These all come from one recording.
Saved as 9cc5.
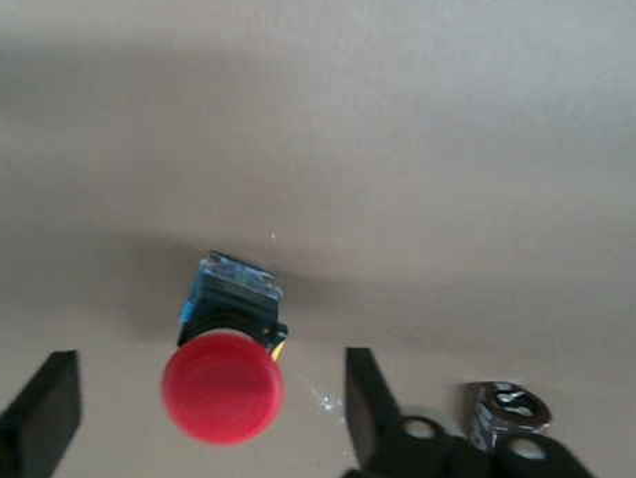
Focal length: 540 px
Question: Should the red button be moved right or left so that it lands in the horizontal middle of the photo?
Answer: right

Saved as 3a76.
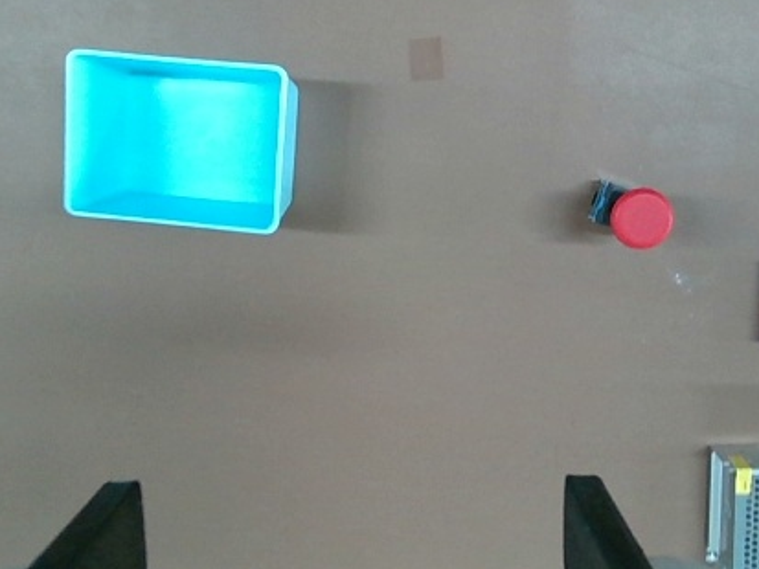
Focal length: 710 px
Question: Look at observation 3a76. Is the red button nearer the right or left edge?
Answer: right

